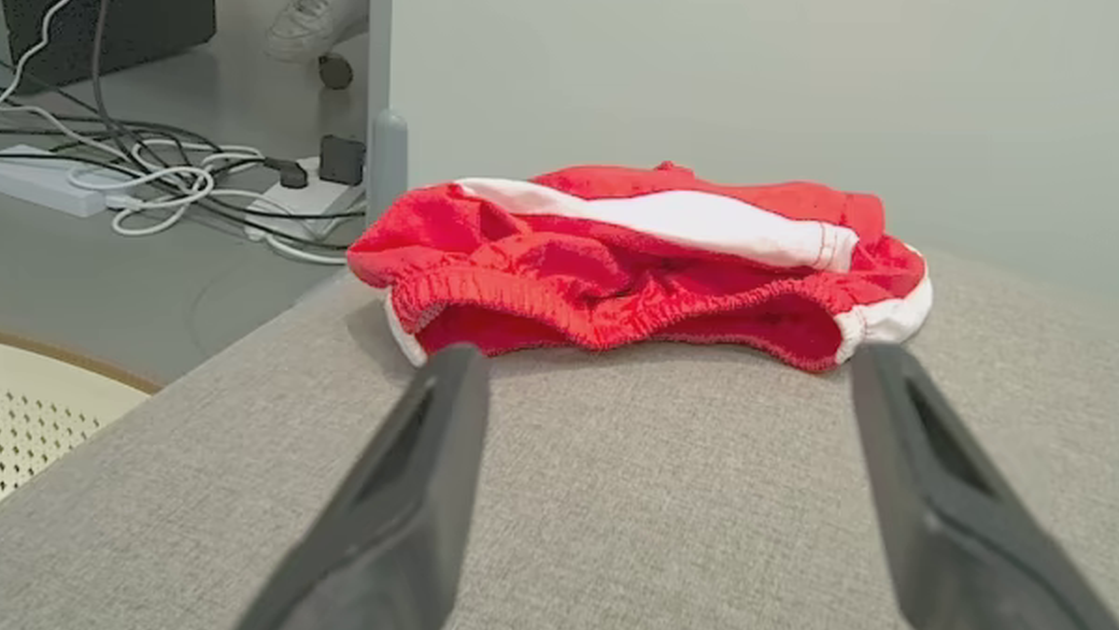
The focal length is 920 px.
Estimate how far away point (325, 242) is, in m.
1.317
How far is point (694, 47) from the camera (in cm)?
89.1
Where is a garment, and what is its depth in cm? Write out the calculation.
Location: (594, 258)
Endpoints: (348, 259), (925, 270)
Apparent size = √((925 - 348)² + (270 - 259)²) = 577 px
Actual size ≈ 25.9 cm
Distance from the camera = focal length · actual size / apparent size = 920 · 25.9 / 577 = 41.3 cm
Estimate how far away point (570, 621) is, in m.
0.255
